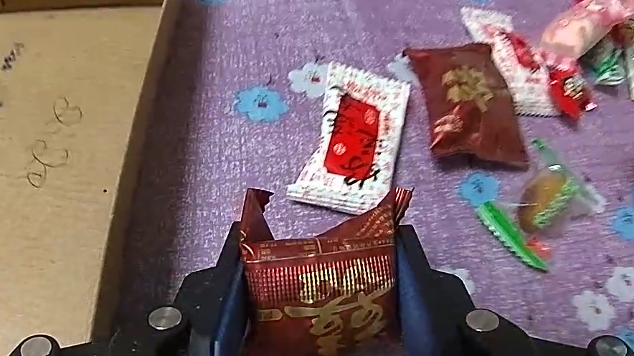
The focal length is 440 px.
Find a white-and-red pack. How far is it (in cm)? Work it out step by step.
Position in the image: (348, 173)
Edges: (321, 133), (396, 155)
Apparent size = √((396 - 321)² + (155 - 133)²) = 78 px
Real size ≈ 3.2 cm
Distance = focal length · real size / apparent size = 440 · 3.2 / 78 = 18.1 cm
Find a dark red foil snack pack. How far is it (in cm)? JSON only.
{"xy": [320, 296], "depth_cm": 9.7}
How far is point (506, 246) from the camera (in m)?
0.162
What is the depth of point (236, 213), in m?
0.164
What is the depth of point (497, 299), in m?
0.148
